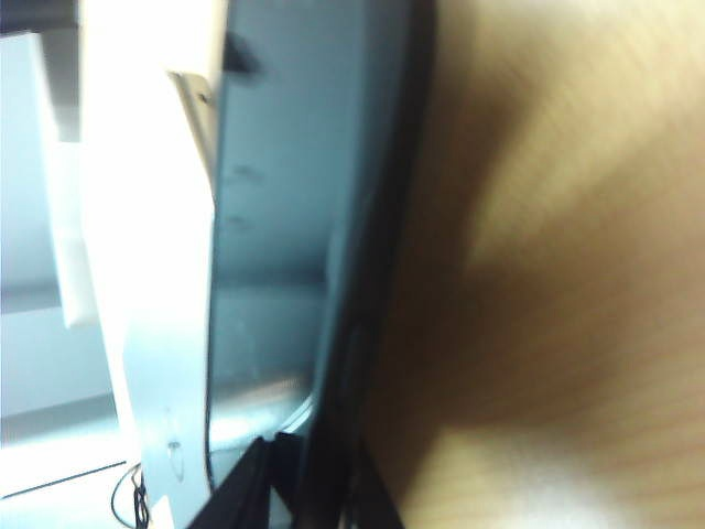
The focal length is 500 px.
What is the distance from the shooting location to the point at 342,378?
9.8 centimetres

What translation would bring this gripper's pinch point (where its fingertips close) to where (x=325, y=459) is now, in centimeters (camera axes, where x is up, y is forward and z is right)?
(-0.1, 0.2, 0.2)

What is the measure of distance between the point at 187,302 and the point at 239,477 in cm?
12.9

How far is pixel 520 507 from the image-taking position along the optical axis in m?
0.096

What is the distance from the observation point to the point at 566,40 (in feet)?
0.253

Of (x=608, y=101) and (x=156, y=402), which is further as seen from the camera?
(x=156, y=402)

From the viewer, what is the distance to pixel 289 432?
11.2 centimetres

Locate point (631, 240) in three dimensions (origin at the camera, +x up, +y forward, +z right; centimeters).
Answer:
(0.3, 7.3, 3.9)

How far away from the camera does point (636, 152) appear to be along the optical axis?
0.232 feet

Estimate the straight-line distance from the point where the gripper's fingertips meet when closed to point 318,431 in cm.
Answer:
0.5

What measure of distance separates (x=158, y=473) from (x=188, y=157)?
213 millimetres

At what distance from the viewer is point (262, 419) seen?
0.128 meters

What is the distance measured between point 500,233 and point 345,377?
0.041 meters

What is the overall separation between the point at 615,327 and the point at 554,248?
0.015m

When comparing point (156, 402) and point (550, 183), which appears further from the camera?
point (156, 402)

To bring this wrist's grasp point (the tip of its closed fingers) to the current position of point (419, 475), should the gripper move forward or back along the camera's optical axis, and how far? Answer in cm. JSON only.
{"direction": "forward", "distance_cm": 2.6}

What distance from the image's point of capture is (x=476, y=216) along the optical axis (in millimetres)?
96

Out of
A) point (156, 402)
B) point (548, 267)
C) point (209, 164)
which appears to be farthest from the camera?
point (156, 402)

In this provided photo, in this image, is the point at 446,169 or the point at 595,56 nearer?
the point at 595,56

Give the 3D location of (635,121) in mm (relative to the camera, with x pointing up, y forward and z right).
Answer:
(20, 71, 39)

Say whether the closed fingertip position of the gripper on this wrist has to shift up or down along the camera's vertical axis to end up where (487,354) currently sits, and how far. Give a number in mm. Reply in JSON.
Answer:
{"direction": "up", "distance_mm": 19}

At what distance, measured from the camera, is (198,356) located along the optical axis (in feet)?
0.640

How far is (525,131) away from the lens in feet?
0.279

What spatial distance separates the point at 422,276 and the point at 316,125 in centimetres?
3.9

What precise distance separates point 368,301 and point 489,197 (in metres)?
0.030

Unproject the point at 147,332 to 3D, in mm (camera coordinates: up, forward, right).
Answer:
(-38, 277, -116)

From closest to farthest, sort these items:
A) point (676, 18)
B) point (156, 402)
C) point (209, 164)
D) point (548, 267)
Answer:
point (676, 18), point (548, 267), point (209, 164), point (156, 402)
